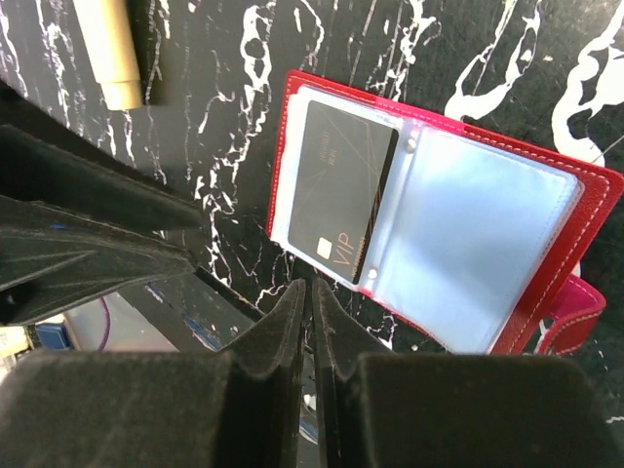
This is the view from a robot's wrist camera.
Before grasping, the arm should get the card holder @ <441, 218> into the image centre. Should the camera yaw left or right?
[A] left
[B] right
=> B
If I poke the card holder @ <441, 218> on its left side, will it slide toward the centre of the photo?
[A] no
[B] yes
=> A
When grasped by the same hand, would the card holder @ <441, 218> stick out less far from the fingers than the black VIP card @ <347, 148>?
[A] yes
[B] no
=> B
